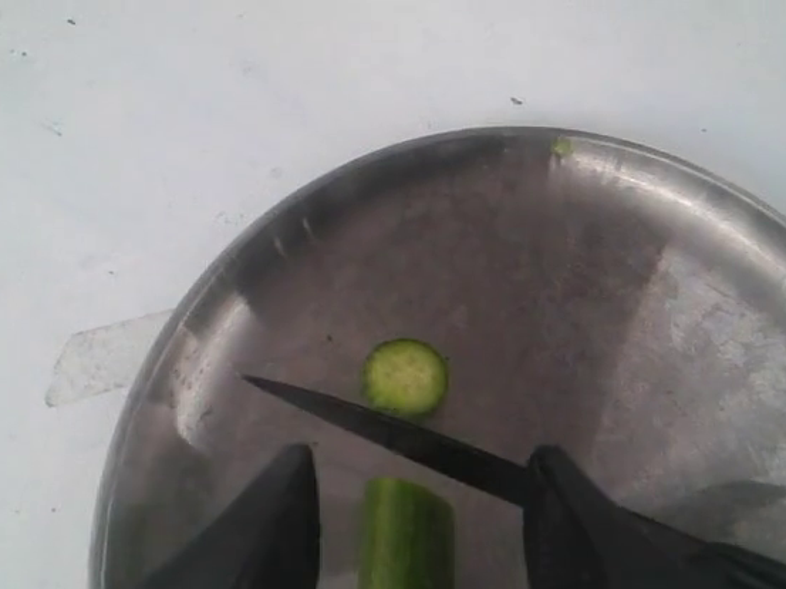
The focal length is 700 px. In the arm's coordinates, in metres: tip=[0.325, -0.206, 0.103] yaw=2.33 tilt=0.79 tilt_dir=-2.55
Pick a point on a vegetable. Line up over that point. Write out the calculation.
Vegetable: pixel (407, 569)
Where the gripper would land: (379, 535)
Error right in the picture ~ 0.007 m
Error up in the picture ~ -0.008 m
Picture right, in the arm's axes = (cos(yaw), sin(yaw)) = (cos(2.33), sin(2.33)) = (-0.688, 0.725)
Picture up, in the arm's axes = (-sin(yaw), cos(yaw)) = (-0.725, -0.688)
Move = error right * picture right + error up * picture up = 0.007 * (-0.688, 0.725) + (-0.008) * (-0.725, -0.688) = (0.001, 0.011) m
New position = tip + move = (0.325, -0.206) + (0.001, 0.011) = (0.326, -0.195) m
Length of the move = sqrt(0.001**2 + 0.011**2) = 0.011 m
Already lined up (within 0.02 m)? 0.011 < 0.02, so yes
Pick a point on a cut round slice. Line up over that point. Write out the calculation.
Cut round slice: pixel (407, 374)
Where the gripper would land: (379, 535)
Error right in the picture ~ 0.008 m
Error up in the picture ~ 0.045 m
Picture right, in the arm's axes = (cos(yaw), sin(yaw)) = (cos(2.33), sin(2.33)) = (-0.688, 0.725)
Picture up, in the arm's axes = (-sin(yaw), cos(yaw)) = (-0.725, -0.688)
Move = error right * picture right + error up * picture up = 0.008 * (-0.688, 0.725) + 0.045 * (-0.725, -0.688) = (-0.038, -0.025) m
New position = tip + move = (0.325, -0.206) + (-0.038, -0.025) = (0.287, -0.231) m
Length of the move = sqrt((-0.038)**2 + (-0.025)**2) = 0.045 m
Already lined up (within 0.02 m)? 0.045 >= 0.02, so no
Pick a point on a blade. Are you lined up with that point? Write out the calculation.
Blade: pixel (388, 431)
Where the gripper would land: (379, 535)
Error right in the picture ~ 0.005 m
Error up in the picture ~ 0.031 m
Picture right, in the arm's axes = (cos(yaw), sin(yaw)) = (cos(2.33), sin(2.33)) = (-0.688, 0.725)
Picture up, in the arm's axes = (-sin(yaw), cos(yaw)) = (-0.725, -0.688)
Move = error right * picture right + error up * picture up = 0.005 * (-0.688, 0.725) + 0.031 * (-0.725, -0.688) = (-0.026, -0.018) m
New position = tip + move = (0.325, -0.206) + (-0.026, -0.018) = (0.299, -0.224) m
Length of the move = sqrt((-0.026)**2 + (-0.018)**2) = 0.032 m
Lined up (within 0.02 m)? 0.032 >= 0.02, so no
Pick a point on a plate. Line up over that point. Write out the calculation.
Plate: pixel (729, 329)
Where the gripper would land: (379, 535)
Error right in the picture ~ 0.121 m
Error up in the picture ~ 0.072 m
Picture right, in the arm's axes = (cos(yaw), sin(yaw)) = (cos(2.33), sin(2.33)) = (-0.688, 0.725)
Picture up, in the arm's axes = (-sin(yaw), cos(yaw)) = (-0.725, -0.688)
Move = error right * picture right + error up * picture up = 0.121 * (-0.688, 0.725) + 0.072 * (-0.725, -0.688) = (-0.135, 0.038) m
New position = tip + move = (0.325, -0.206) + (-0.135, 0.038) = (0.190, -0.168) m
Length of the move = sqrt((-0.135)**2 + 0.038**2) = 0.140 m
Already lined up (within 0.02 m)? 0.140 >= 0.02, so no
